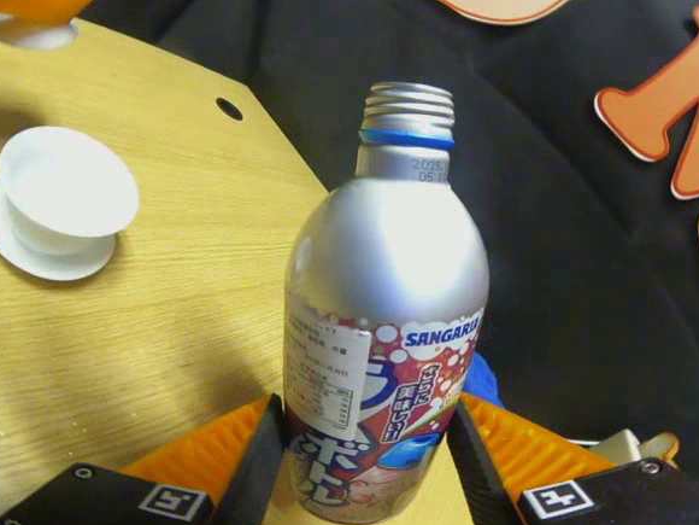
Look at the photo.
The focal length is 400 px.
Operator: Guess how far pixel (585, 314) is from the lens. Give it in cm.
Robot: 39.0 cm.
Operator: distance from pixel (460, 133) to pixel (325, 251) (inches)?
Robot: 16.2 in.
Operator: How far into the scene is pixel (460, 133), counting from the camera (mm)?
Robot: 437 mm.
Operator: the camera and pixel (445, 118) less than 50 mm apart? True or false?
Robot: False.
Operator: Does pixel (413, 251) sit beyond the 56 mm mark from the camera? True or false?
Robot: True.
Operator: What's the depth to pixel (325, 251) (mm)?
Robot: 94 mm.
